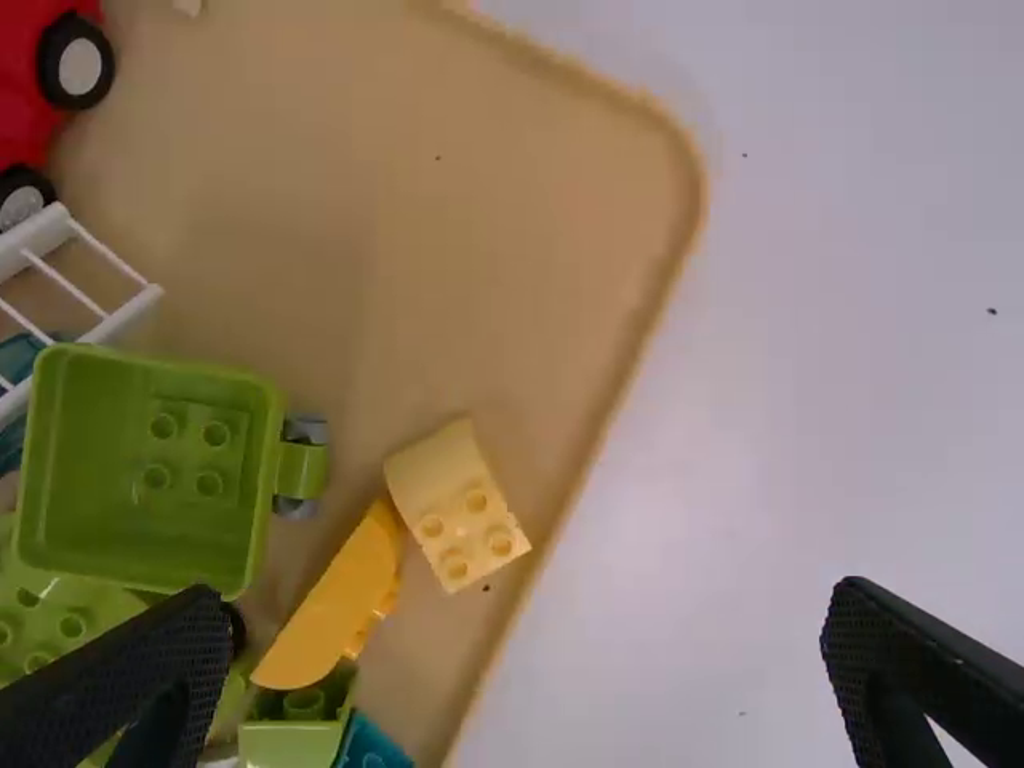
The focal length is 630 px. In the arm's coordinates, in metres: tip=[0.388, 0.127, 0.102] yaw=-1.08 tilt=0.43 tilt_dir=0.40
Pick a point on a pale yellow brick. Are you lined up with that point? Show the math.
Pale yellow brick: pixel (456, 504)
Going straight down, the gripper lands at: (512, 476)
Offset right in the image ≈ -0.018 m
Offset up in the image ≈ -0.005 m
Image right, in the arm's axes = (cos(yaw), sin(yaw)) = (cos(-1.08), sin(-1.08)) = (0.471, -0.882)
Image up, in the arm's axes = (-sin(yaw), cos(yaw)) = (0.882, 0.471)
Move = offset right * image right + offset up * image up = -0.018 * (0.471, -0.882) + (-0.005) * (0.882, 0.471) = (-0.013, 0.014) m
Target = tip + move = (0.388, 0.127) + (-0.013, 0.014) = (0.375, 0.141) m
Length of the move = sqrt((-0.013)^2 + 0.014^2) = 0.019 m
Lined up (within 0.02 m)? 0.019 < 0.02, so yes
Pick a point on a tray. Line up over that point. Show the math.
Tray: pixel (386, 210)
Going straight down, the gripper lands at: (512, 476)
Offset right in the image ≈ -0.043 m
Offset up in the image ≈ 0.093 m
Image right, in the arm's axes = (cos(yaw), sin(yaw)) = (cos(-1.08), sin(-1.08)) = (0.471, -0.882)
Image up, in the arm's axes = (-sin(yaw), cos(yaw)) = (0.882, 0.471)
Move = offset right * image right + offset up * image up = -0.043 * (0.471, -0.882) + 0.093 * (0.882, 0.471) = (0.062, 0.082) m
Target = tip + move = (0.388, 0.127) + (0.062, 0.082) = (0.450, 0.209) m
Length of the move = sqrt(0.062^2 + 0.082^2) = 0.103 m
Lined up to begin with (within 0.02 m)? 0.103 >= 0.02, so no
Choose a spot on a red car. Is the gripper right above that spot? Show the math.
Red car: pixel (32, 82)
Going straight down, the gripper lands at: (512, 476)
Offset right in the image ≈ -0.141 m
Offset up in the image ≈ 0.124 m
Image right, in the arm's axes = (cos(yaw), sin(yaw)) = (cos(-1.08), sin(-1.08)) = (0.471, -0.882)
Image up, in the arm's axes = (-sin(yaw), cos(yaw)) = (0.882, 0.471)
Move = offset right * image right + offset up * image up = -0.141 * (0.471, -0.882) + 0.124 * (0.882, 0.471) = (0.043, 0.183) m
Target = tip + move = (0.388, 0.127) + (0.043, 0.183) = (0.431, 0.310) m
Length of the move = sqrt(0.043^2 + 0.183^2) = 0.188 m
Lined up (within 0.02 m)? 0.188 >= 0.02, so no
